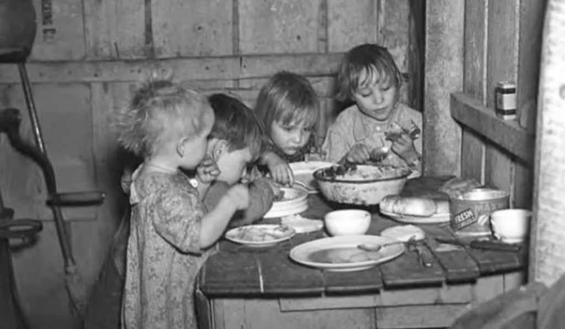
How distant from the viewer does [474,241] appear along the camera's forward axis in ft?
8.73

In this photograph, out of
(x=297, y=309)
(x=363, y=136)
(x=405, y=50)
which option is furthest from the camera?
(x=405, y=50)

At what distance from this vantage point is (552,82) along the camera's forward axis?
5.74ft

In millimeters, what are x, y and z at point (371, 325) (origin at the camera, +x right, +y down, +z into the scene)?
(216, 392, 2527)

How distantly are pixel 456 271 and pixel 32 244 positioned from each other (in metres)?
3.25

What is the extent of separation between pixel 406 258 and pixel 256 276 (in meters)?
0.38

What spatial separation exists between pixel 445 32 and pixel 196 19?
5.10ft

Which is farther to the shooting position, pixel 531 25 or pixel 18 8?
pixel 18 8

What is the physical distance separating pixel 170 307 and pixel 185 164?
15.9 inches

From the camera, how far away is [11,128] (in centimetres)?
493

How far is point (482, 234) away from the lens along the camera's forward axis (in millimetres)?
2775

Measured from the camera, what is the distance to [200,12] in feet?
16.4

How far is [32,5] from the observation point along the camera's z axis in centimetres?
489

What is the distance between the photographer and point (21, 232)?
4359 millimetres

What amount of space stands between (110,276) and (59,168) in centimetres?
196

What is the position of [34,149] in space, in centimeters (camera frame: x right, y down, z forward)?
(-118, -7, 496)

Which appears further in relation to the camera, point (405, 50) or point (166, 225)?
point (405, 50)

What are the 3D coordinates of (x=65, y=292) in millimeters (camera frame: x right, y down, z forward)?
(-1104, 655, 5312)

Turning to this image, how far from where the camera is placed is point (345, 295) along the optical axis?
2.49m

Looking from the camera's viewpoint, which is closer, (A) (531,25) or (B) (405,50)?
(A) (531,25)

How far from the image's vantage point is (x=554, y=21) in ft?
5.70

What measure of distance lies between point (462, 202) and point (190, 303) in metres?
0.81

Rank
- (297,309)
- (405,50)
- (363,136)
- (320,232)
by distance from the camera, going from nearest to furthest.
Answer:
1. (297,309)
2. (320,232)
3. (363,136)
4. (405,50)
